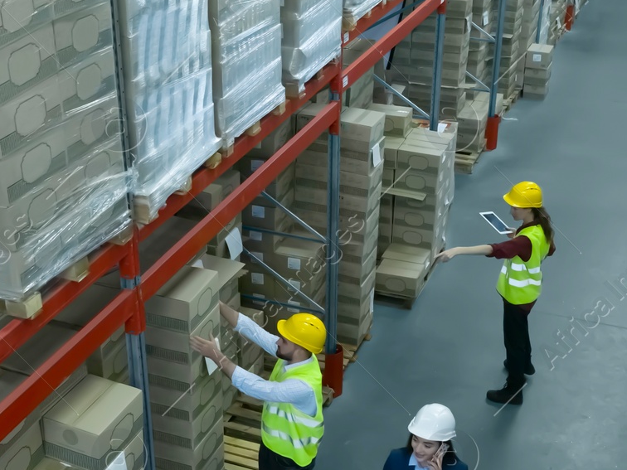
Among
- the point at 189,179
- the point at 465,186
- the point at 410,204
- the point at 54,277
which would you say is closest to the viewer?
the point at 54,277

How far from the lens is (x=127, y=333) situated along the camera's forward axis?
4851 millimetres

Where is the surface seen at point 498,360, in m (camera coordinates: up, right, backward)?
(-1.04, 1.52, -8.19)

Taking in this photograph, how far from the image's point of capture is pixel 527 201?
284 inches

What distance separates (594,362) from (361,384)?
6.44 feet

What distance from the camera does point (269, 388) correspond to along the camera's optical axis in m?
5.33

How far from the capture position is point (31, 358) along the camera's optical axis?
4.58 meters

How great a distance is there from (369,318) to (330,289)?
3.23ft

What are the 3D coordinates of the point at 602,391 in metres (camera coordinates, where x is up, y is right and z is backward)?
(-1.23, 2.27, -7.82)

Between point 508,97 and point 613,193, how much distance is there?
2.68 m

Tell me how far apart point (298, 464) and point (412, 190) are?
3.70 m

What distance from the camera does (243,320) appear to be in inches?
231

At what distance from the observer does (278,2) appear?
18.6 ft

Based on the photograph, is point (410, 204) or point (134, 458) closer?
point (134, 458)

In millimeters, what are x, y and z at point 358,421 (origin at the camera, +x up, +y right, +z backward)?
(-1398, 338, -7388)

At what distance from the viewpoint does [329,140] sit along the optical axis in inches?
282

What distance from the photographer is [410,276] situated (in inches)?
346

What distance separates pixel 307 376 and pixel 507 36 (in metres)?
8.54

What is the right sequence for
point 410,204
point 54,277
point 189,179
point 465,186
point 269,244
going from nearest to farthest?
point 54,277
point 189,179
point 269,244
point 410,204
point 465,186

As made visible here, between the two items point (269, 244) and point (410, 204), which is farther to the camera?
point (410, 204)

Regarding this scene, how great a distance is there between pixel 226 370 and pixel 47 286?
5.06ft

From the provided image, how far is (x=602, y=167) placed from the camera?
11.8 meters

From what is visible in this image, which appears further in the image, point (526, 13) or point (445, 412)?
point (526, 13)
